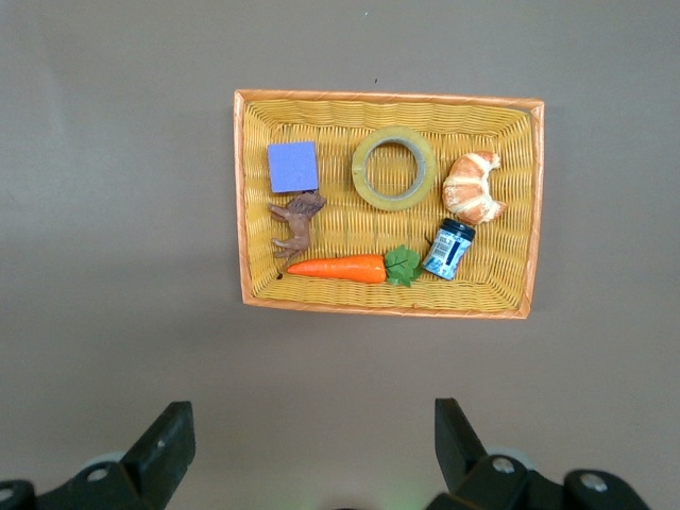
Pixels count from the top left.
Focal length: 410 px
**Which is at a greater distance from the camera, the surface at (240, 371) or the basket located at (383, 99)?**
the surface at (240, 371)

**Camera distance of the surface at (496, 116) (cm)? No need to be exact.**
53 centimeters or so.

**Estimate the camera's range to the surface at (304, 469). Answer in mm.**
Estimated at 672 millimeters.

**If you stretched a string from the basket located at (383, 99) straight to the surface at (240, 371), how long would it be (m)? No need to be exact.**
The distance is about 0.45 meters.

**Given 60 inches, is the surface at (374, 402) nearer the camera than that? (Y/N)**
Y

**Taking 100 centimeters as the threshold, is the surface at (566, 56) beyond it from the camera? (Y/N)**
N

